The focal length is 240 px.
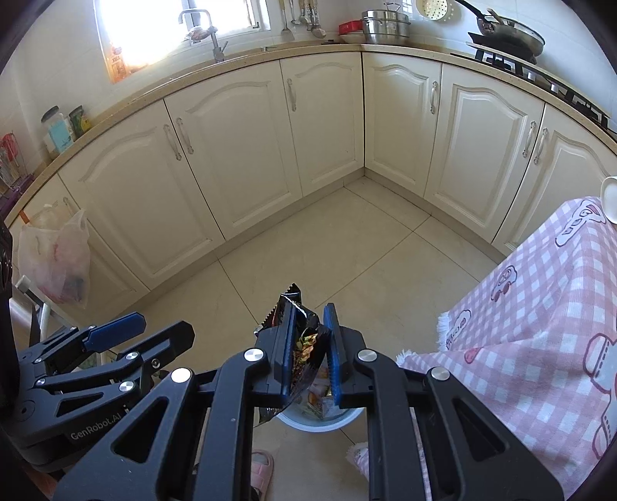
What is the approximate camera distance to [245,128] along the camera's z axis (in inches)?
30.39

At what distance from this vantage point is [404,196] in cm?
119.9

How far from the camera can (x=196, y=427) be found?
0.181 feet

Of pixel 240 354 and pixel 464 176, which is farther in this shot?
pixel 464 176

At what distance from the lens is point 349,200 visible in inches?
49.11

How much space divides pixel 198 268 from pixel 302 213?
0.592 meters

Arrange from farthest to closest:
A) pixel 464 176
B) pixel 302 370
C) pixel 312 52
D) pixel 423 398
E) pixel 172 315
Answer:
pixel 172 315
pixel 464 176
pixel 312 52
pixel 302 370
pixel 423 398

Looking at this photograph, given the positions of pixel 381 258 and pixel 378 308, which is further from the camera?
pixel 381 258

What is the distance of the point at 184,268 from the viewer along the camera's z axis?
98.7 cm

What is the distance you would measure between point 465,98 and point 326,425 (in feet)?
3.570

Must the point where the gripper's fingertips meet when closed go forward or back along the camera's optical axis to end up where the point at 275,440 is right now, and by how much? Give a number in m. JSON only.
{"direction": "forward", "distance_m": 0.444}

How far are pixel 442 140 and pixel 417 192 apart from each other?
1.108 feet

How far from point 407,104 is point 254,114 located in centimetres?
64.5

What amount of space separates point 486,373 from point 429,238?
0.987m

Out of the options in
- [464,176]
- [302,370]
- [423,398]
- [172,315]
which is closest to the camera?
[423,398]

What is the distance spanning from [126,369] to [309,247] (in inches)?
39.61

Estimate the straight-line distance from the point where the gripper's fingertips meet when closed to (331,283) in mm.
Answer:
819

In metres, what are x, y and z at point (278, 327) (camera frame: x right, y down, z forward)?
(-0.013, 0.033, 0.100)

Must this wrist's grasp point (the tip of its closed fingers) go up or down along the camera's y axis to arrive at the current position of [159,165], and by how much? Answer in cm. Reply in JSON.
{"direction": "up", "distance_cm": 32.5}

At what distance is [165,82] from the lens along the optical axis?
847mm

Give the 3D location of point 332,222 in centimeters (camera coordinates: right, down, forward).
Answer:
(12.1, -13.8, 115.9)

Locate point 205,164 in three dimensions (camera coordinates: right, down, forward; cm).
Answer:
(-37.2, -31.4, 76.8)

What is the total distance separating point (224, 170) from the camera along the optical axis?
0.833m

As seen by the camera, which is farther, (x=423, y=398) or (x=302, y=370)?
(x=302, y=370)

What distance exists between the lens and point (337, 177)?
4.083ft

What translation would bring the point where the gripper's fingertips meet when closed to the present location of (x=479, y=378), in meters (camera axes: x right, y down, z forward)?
(0.146, 0.074, 0.013)

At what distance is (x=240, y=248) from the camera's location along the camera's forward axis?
1121mm
